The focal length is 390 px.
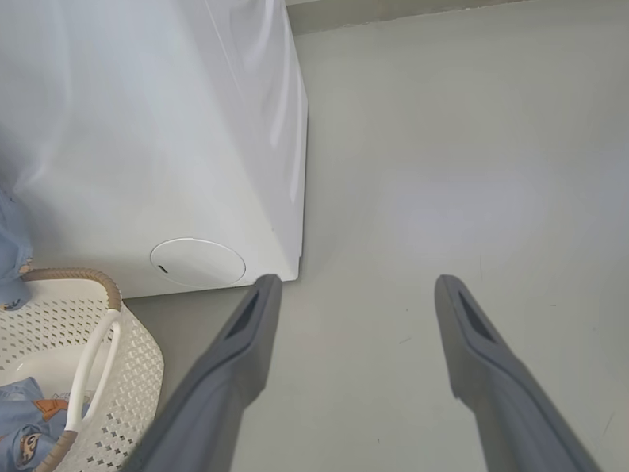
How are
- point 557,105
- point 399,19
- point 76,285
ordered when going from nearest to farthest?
point 76,285 < point 557,105 < point 399,19

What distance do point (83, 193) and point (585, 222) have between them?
0.572 m

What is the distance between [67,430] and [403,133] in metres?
0.575

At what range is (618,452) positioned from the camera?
0.330 m

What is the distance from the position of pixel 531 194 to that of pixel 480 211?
76mm

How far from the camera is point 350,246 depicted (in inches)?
20.95

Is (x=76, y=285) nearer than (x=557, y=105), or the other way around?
(x=76, y=285)

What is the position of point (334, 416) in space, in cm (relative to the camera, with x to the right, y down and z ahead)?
(2.1, 18.8, 40.9)

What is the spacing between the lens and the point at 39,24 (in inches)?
10.41

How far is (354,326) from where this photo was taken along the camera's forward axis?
1.517ft

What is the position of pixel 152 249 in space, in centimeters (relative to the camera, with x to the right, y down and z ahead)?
(-17.9, 1.5, 44.7)

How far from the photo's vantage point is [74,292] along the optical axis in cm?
44.6

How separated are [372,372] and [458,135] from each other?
0.405m

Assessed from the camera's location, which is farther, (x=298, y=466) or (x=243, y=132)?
(x=298, y=466)

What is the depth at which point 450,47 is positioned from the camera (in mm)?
774

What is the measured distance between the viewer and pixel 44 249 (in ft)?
1.462

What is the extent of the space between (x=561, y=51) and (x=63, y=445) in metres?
0.922

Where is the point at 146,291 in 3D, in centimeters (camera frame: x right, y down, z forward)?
(-21.9, 7.2, 52.8)

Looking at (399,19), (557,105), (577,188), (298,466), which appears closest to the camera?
(298,466)

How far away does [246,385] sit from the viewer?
7.5 centimetres

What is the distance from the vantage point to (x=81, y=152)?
1.100 feet

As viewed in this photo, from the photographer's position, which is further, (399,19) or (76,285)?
(399,19)

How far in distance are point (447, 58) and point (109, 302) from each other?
0.725 meters
